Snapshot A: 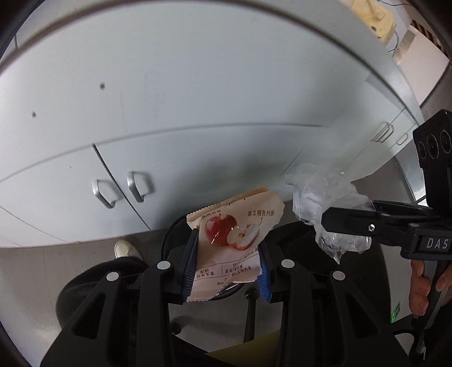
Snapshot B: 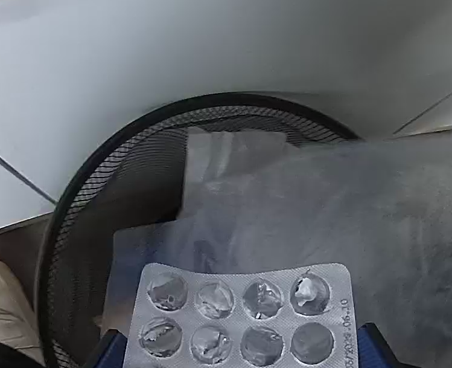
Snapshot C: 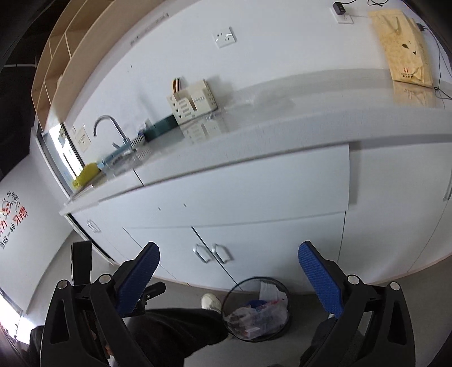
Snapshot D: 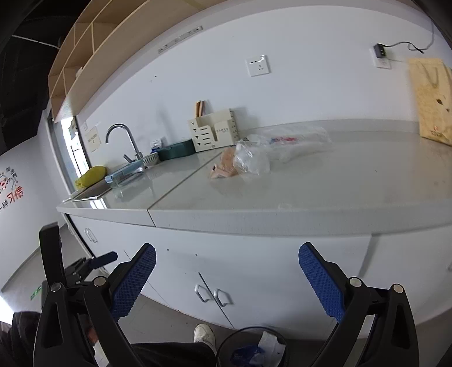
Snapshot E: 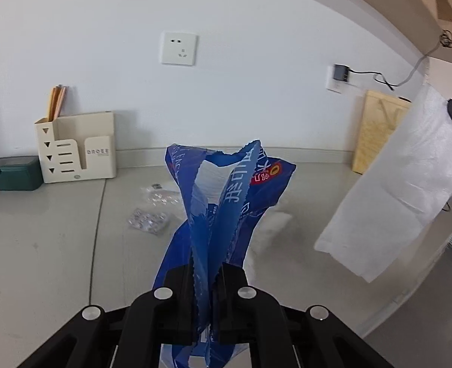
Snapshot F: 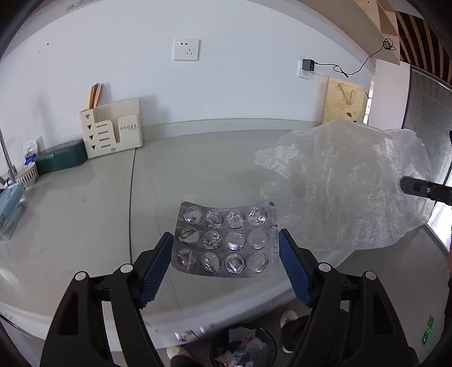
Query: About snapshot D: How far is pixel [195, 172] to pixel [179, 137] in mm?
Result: It comes to 574 millimeters.
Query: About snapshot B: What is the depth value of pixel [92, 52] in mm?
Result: That's 160 millimeters.
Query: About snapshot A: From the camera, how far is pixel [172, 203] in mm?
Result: About 456 millimeters from the camera.
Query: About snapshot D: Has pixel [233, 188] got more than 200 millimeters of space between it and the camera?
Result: Yes
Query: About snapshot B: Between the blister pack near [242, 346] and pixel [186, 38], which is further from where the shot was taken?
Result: The farther one is pixel [186, 38].
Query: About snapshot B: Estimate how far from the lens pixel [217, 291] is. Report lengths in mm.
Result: 130 millimeters.
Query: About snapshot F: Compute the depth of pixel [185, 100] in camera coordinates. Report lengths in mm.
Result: Somewhere near 591 millimeters.
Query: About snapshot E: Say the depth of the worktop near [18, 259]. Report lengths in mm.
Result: That's 265 millimeters.
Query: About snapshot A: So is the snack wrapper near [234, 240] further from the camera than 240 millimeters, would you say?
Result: No
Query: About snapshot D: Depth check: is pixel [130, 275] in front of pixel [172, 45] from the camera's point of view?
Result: Yes
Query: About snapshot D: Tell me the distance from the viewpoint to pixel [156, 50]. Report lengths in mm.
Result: Approximately 816 millimeters.
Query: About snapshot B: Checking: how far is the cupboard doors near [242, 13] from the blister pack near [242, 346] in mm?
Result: ~143 millimeters
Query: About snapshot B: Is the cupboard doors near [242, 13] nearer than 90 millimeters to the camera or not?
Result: No
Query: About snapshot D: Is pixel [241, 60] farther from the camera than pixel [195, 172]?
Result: Yes
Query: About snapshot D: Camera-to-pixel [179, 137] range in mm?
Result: Roughly 1037 millimeters.
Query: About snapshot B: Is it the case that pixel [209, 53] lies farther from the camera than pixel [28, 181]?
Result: No
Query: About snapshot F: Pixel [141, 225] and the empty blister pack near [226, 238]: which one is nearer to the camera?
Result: Closer: the empty blister pack near [226, 238]
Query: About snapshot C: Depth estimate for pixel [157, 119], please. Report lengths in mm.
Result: About 986 millimeters.
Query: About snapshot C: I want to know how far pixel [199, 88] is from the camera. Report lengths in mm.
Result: That's 771 millimeters.
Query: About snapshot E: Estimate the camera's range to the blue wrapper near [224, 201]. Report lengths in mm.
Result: About 103 millimeters.
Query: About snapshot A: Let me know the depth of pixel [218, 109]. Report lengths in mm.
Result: I'd estimate 200 millimeters.
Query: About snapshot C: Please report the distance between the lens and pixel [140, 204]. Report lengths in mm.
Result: Roughly 556 millimeters from the viewpoint.
